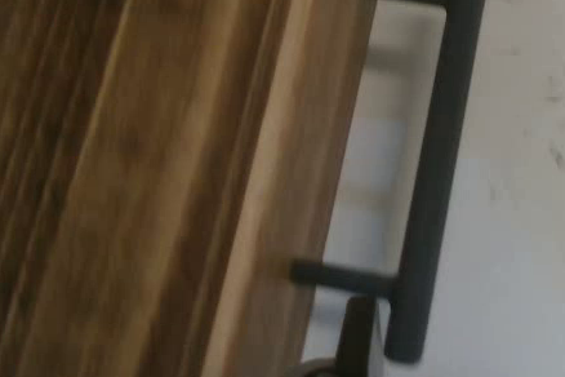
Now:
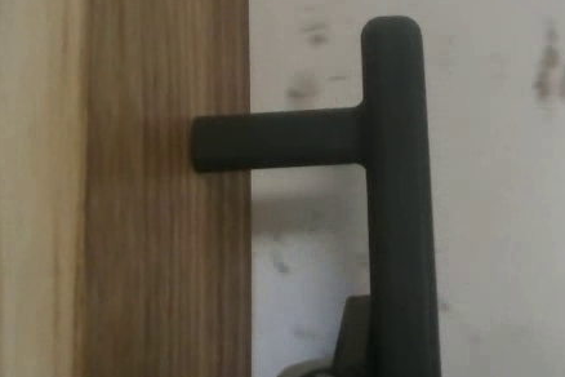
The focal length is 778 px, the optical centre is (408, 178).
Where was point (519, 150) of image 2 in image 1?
out of view
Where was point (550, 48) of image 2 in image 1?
out of view
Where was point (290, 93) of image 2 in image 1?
out of view
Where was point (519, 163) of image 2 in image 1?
out of view
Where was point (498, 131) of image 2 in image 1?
out of view
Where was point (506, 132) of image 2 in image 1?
out of view
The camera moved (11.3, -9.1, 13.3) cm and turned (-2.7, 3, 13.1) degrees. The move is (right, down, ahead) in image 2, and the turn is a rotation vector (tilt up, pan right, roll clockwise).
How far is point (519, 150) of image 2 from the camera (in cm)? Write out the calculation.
Match in image 1: out of view, so can't triangulate
Depth ~ 24.7 cm
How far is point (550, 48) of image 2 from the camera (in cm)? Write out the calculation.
Match in image 1: out of view, so can't triangulate
Depth ~ 25.3 cm
